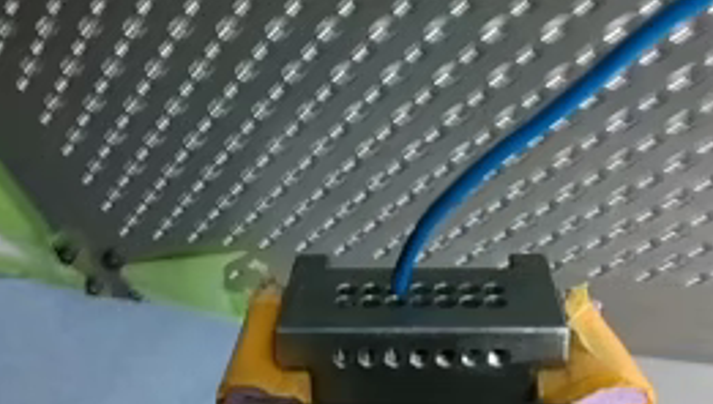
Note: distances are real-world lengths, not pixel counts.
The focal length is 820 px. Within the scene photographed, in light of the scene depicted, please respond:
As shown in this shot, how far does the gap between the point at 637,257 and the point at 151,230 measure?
0.241m

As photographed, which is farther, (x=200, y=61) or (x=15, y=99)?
(x=15, y=99)

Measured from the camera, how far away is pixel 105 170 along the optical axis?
0.400 m

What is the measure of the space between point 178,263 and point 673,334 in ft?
0.827

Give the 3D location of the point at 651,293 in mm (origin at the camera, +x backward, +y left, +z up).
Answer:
(-356, -130, -40)

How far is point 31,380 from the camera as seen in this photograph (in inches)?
23.26

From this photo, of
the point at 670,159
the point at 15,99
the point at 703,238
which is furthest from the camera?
the point at 15,99

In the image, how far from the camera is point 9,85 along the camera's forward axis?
37.1 centimetres

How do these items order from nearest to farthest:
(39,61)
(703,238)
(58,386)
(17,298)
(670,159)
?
1. (670,159)
2. (703,238)
3. (39,61)
4. (17,298)
5. (58,386)

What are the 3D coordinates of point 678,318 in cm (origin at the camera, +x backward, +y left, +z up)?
(-36.4, -14.5, -5.2)

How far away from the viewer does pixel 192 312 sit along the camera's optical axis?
1.644 feet

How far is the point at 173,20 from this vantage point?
1.024 feet

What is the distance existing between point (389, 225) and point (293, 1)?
0.119m

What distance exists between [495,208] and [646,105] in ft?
0.277

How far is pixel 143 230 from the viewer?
1.419 feet

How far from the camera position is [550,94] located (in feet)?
0.943

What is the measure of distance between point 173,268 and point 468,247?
0.552 ft

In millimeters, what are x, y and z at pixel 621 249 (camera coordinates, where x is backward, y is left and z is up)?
(-339, -111, -20)

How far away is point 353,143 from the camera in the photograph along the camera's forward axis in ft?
1.099

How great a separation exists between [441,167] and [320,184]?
5.8cm

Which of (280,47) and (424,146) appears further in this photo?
(424,146)

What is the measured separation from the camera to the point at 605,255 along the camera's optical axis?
345 mm

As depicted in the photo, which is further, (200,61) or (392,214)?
(392,214)
